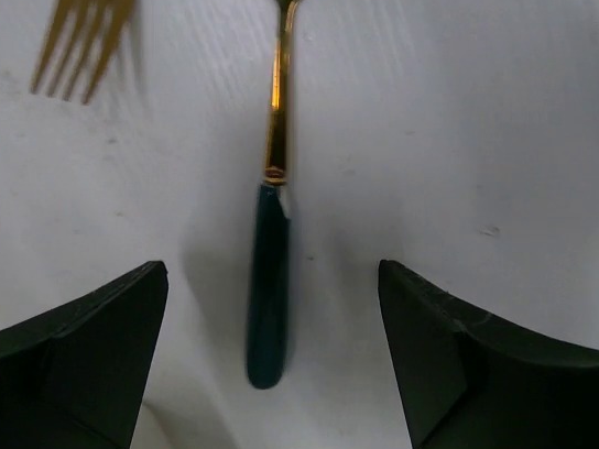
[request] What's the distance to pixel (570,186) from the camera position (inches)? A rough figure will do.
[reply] Estimated at 5 in.
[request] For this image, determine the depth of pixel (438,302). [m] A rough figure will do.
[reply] That's 0.10 m.
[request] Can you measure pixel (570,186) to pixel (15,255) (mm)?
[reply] Close to 204 mm.
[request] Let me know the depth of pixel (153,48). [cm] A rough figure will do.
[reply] Close to 13 cm.
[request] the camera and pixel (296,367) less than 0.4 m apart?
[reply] yes
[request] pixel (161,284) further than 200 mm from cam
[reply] no
